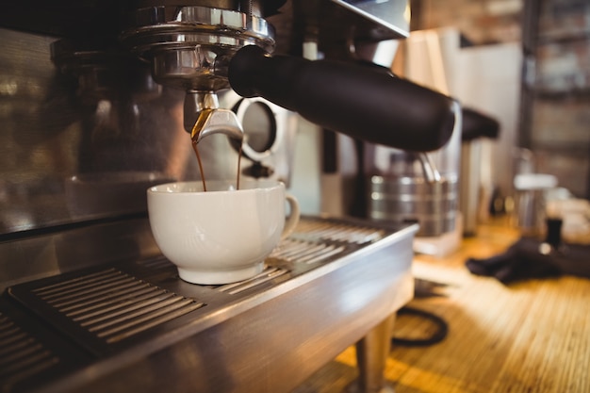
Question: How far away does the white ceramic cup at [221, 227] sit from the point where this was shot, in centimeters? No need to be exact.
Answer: 36 centimeters

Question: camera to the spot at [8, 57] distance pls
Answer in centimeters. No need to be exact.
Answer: 40 centimeters

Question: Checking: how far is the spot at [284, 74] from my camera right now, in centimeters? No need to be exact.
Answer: 32 centimeters

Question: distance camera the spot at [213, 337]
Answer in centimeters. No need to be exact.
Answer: 32 centimeters

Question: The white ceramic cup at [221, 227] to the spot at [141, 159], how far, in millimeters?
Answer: 161 millimeters

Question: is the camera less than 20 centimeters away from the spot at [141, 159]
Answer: No

